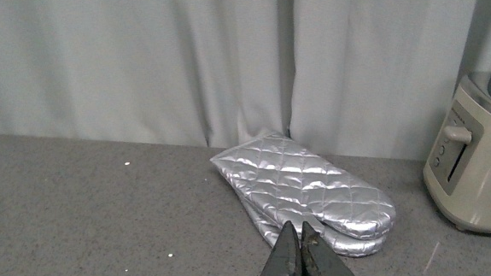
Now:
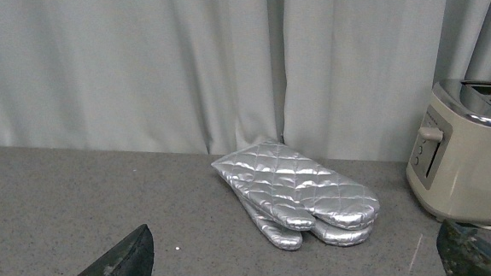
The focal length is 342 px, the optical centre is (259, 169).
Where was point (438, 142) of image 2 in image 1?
[465, 143]
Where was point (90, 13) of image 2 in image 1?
out of view
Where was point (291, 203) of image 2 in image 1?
[297, 207]
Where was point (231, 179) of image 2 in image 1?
[232, 177]
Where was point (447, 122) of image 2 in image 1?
[476, 121]
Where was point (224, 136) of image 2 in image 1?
[225, 128]
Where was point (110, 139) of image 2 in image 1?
[101, 128]
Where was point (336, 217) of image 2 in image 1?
[348, 225]
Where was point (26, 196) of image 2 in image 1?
[7, 191]
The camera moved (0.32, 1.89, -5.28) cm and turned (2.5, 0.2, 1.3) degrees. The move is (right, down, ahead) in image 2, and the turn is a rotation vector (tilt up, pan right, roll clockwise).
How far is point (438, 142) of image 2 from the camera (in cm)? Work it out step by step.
Match in image 1: (465, 143)
Lens distortion: small
Corrected for the turn = (465, 143) rotated by (-2.5, -0.2, -1.3) degrees = (462, 153)
Disparity in x = 462 − 438 = 24 px
Pixels from centre = 462 − 259 = 203 px
Depth = (focal length × move right − pixels from centre × move ahead) / disparity = (342 × 0.32 − 203 × (-5.28)) / 24 = (109.44 − (-1071.84)) / 24 = 1181.28 / 24 = 49.2 cm
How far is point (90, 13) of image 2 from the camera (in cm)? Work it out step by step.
Match in image 1: out of view, so can't triangulate
Depth by eye ≈ 55.7 cm
